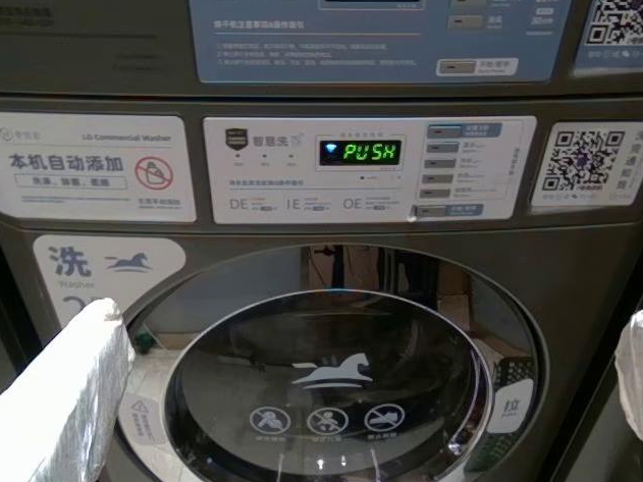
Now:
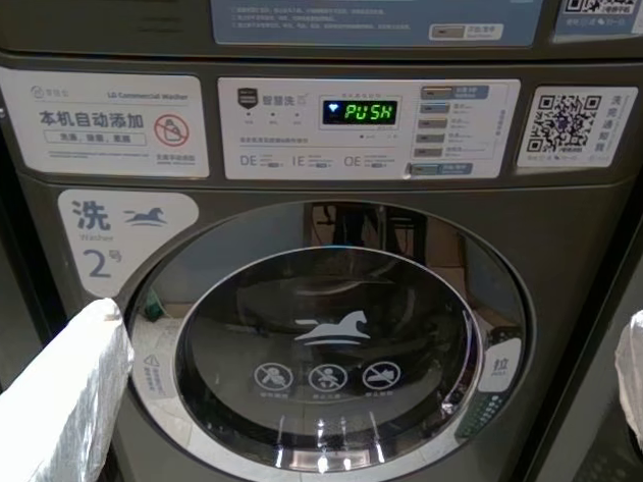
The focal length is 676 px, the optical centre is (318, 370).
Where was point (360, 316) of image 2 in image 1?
[361, 359]
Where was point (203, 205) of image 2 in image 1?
[190, 250]
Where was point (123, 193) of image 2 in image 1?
[103, 238]
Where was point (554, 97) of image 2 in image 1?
[573, 133]
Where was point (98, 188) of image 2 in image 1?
[76, 233]
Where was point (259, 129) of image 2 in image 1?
[250, 172]
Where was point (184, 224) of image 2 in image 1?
[171, 270]
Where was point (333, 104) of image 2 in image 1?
[331, 144]
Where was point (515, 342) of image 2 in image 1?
[526, 383]
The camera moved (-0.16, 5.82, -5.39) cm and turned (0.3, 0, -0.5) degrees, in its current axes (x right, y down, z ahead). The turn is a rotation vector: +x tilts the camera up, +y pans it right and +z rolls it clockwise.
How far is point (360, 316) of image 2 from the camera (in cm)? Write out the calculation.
In image 1: (361, 359)
Lens distortion: small
Corrected for the turn = (361, 359) rotated by (-0.3, 0, 0.5) degrees = (361, 363)
Parallax in y = 363 − 316 = 47 px
Pixels from centre = 363 − 370 = -7 px
Depth = (focal length × move down − pixels from centre × move ahead) / parallax = (676 × 5.82 − (-7) × (-5.39)) / 47 = (3934.32 − 37.73) / 47 = 3896.59 / 47 = 82.9 cm
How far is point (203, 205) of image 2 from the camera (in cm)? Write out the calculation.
In image 1: (190, 250)
Lens distortion: small
Corrected for the turn = (190, 250) rotated by (-0.3, 0, 0.5) degrees = (191, 253)
Parallax in y = 253 − 205 = 48 px
Pixels from centre = 253 − 370 = -117 px
Depth = (focal length × move down − pixels from centre × move ahead) / parallax = (676 × 5.82 − (-117) × (-5.39)) / 48 = (3934.32 − 630.63) / 48 = 3303.69 / 48 = 68.8 cm
